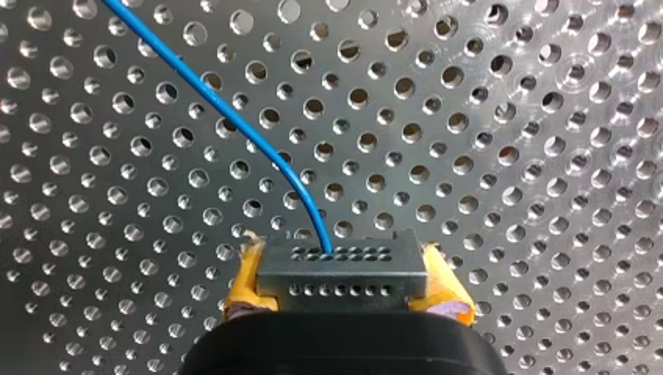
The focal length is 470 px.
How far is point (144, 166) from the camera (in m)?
0.21
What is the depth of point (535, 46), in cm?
19.2
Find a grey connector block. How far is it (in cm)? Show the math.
Location: (366, 277)
Opposite edges: (257, 278), (424, 269)
Apparent size = √((424 - 257)² + (278 - 269)²) = 167 px
Physical size ≈ 4.2 cm
Distance from the camera = focal length · physical size / apparent size = 470 · 4.2 / 167 = 11.8 cm
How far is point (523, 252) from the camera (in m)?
0.23
